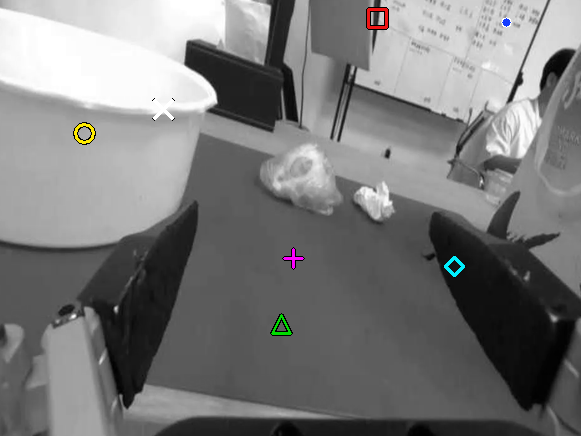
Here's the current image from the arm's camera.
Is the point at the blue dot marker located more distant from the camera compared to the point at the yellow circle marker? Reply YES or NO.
YES

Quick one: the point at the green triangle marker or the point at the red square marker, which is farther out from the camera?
The point at the red square marker

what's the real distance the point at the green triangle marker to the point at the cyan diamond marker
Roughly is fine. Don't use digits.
Fourteen centimetres

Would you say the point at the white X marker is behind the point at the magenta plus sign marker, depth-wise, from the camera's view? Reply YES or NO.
NO

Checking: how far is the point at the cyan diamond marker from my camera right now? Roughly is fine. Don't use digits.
Eleven centimetres

